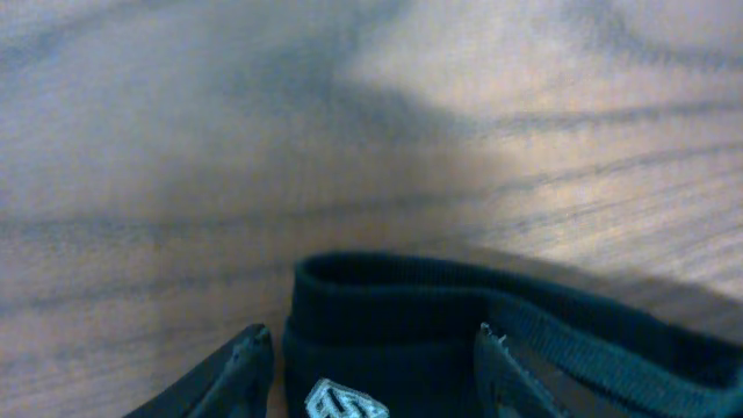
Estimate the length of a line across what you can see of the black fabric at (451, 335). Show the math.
Real span ≈ 11.6 cm
Endpoints: (285, 335), (700, 335)
Apparent span = 700 − 285 = 415 px
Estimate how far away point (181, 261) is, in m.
0.10
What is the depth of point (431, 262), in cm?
10.4
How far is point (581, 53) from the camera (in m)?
0.12
